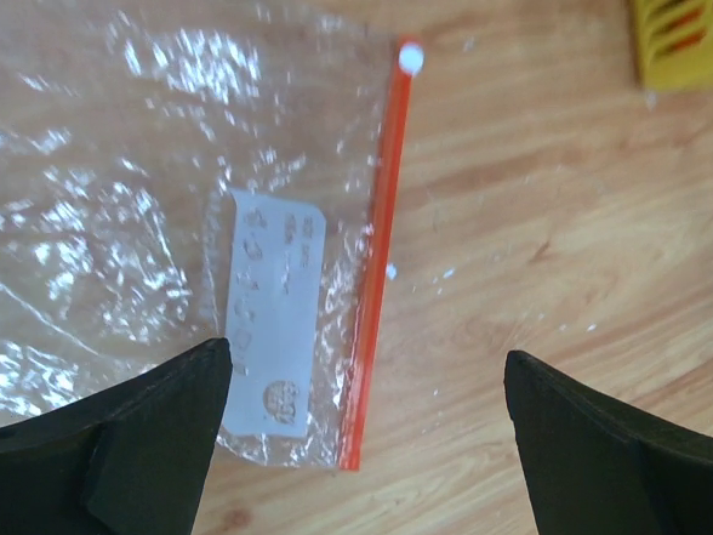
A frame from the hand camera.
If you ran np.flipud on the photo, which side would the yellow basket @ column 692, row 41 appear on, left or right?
right
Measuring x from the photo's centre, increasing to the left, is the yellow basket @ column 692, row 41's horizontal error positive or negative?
negative
